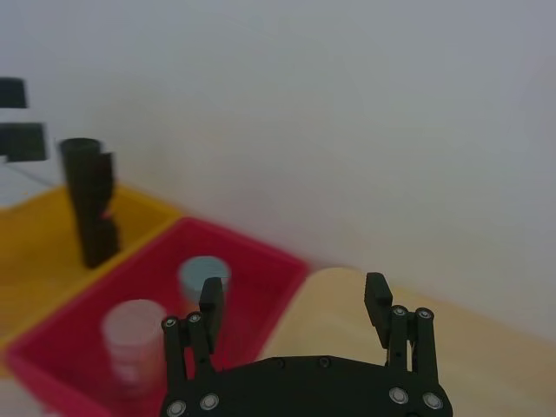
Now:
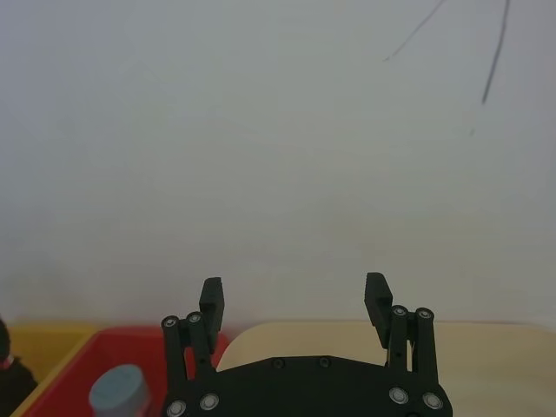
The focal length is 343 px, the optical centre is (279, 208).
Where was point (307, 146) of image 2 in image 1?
[465, 114]
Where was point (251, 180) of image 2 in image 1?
[386, 127]
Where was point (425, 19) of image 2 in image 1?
out of view
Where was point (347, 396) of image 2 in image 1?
on the gripper
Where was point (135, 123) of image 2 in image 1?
[294, 24]
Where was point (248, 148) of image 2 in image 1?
[402, 93]
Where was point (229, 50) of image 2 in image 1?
out of view
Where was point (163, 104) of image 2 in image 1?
[336, 15]
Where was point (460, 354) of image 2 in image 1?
[502, 367]
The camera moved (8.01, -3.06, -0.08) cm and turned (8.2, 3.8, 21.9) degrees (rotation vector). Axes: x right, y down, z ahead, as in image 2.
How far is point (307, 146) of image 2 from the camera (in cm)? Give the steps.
In image 1: (465, 114)
Lens distortion: small
With the camera's turn undone = (465, 114) rotated by (-8.2, -3.8, -21.9) degrees = (395, 112)
Parallax in x = 395 − 307 = 88 px
Pixels from centre = 395 − 279 = 116 px
Depth = (focal length × move right − pixels from centre × move ahead) / parallax = (343 × 8.01 − 116 × (-0.08)) / 88 = (2747.43 − (-9.28)) / 88 = 2756.71 / 88 = 31.3 cm
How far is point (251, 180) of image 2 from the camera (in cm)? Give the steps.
In image 1: (386, 127)
Lens distortion: small
With the camera's turn undone = (386, 127) rotated by (-8.2, -3.8, -21.9) degrees = (332, 149)
Parallax in x = 332 − 251 = 81 px
Pixels from centre = 332 − 279 = 53 px
Depth = (focal length × move right − pixels from centre × move ahead) / parallax = (343 × 8.01 − 53 × (-0.08)) / 81 = (2747.43 − (-4.24)) / 81 = 2751.67 / 81 = 34.0 cm
